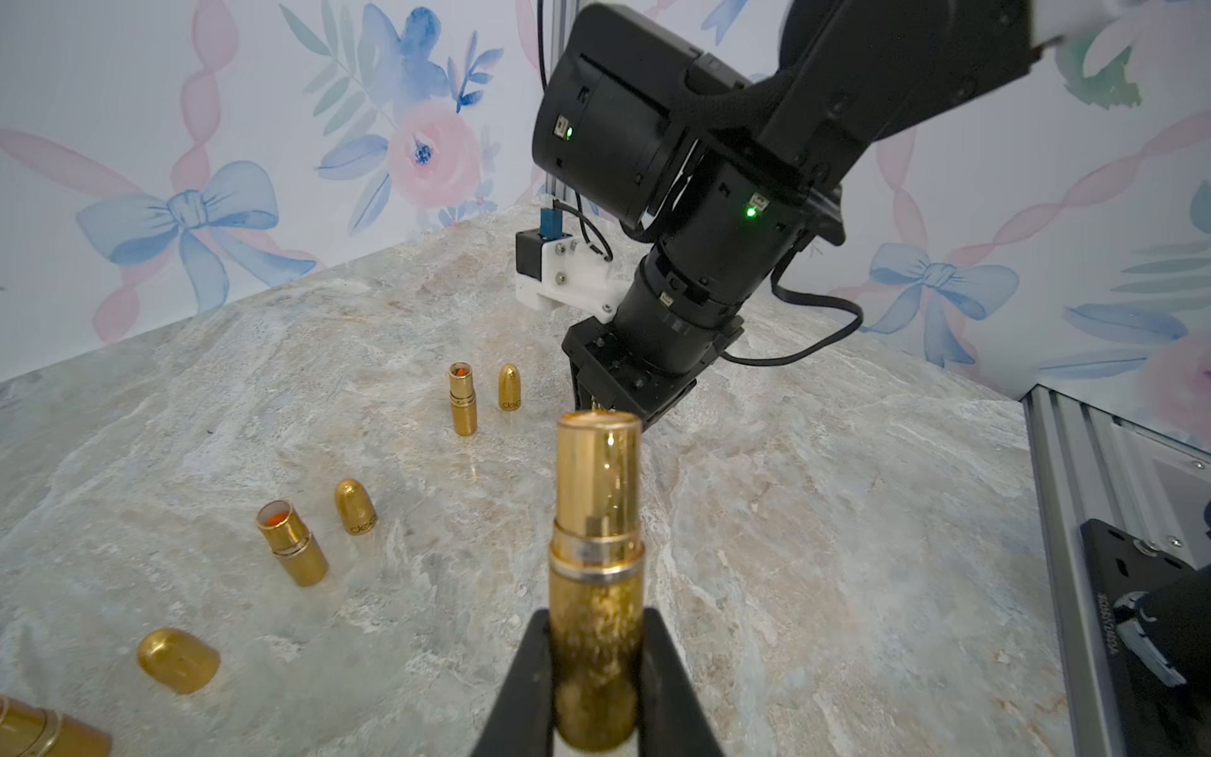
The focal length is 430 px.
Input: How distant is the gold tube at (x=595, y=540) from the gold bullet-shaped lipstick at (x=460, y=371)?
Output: roughly 10.3 inches
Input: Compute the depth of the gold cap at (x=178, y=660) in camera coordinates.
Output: roughly 7.8 inches
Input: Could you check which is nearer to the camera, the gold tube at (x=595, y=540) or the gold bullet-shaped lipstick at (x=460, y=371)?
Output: the gold tube
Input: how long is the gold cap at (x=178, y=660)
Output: roughly 1.5 inches
